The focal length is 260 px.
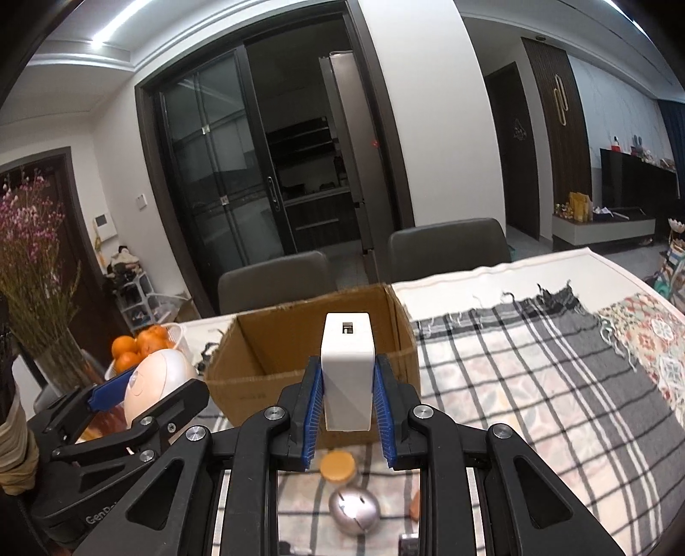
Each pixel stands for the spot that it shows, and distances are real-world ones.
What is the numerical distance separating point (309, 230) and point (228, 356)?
127.66 inches

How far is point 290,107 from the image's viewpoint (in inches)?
109.91

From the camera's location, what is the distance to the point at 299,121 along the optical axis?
2.877 metres

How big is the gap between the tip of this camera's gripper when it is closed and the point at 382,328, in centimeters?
26.3

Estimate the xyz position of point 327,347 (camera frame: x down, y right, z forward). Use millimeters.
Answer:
(21, -8, 104)

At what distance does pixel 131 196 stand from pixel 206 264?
811 mm

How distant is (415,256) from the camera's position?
0.716 meters

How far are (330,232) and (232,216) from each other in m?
1.981

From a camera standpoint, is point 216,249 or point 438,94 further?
point 216,249

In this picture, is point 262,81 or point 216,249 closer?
point 216,249

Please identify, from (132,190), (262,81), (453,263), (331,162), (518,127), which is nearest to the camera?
(453,263)

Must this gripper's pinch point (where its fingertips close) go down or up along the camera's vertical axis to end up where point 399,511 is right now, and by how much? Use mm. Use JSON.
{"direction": "down", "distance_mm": 199}

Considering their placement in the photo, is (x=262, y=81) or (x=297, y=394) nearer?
(x=297, y=394)

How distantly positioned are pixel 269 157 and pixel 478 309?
137.9 cm

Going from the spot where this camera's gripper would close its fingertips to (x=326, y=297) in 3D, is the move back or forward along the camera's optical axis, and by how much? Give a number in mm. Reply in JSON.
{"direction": "forward", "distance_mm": 235}

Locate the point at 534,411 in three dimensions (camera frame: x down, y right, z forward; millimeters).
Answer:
(158, 253, 265)

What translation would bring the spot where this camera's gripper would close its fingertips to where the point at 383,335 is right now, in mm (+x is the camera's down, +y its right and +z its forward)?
(25, 54, 262)

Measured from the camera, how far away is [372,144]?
1415 mm

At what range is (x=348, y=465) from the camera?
24.6 centimetres

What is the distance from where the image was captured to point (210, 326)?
704 millimetres

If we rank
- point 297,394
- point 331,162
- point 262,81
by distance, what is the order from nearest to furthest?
1. point 297,394
2. point 262,81
3. point 331,162

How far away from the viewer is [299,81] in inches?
100.90

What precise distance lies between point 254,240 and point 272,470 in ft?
5.575

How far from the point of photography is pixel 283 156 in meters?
3.165

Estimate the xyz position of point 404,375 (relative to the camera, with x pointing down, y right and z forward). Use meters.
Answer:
(0.077, 0.055, 0.240)

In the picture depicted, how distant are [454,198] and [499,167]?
361 millimetres

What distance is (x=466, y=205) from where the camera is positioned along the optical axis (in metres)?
1.349
